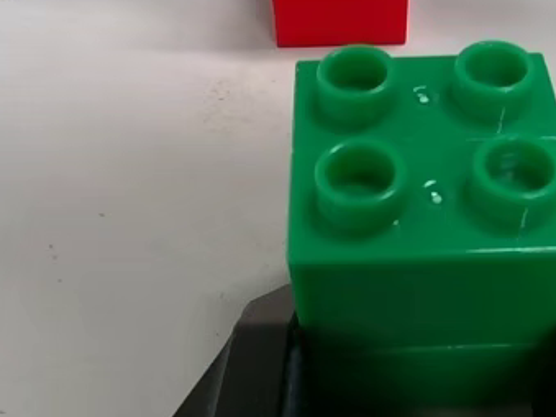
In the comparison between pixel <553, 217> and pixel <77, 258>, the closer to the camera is pixel <553, 217>.
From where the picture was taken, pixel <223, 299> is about 4 inches away.
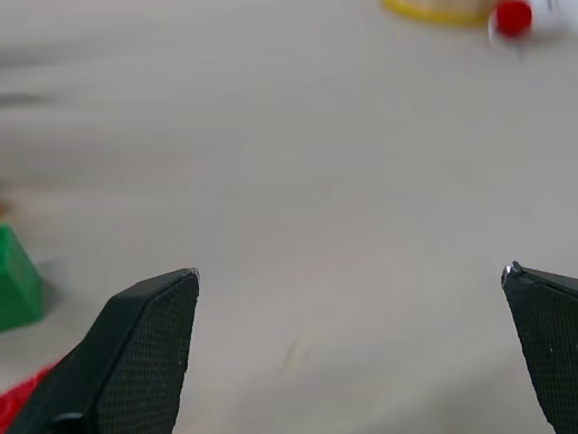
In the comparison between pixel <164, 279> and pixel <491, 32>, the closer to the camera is pixel <164, 279>.
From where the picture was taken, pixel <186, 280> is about 4 inches away.
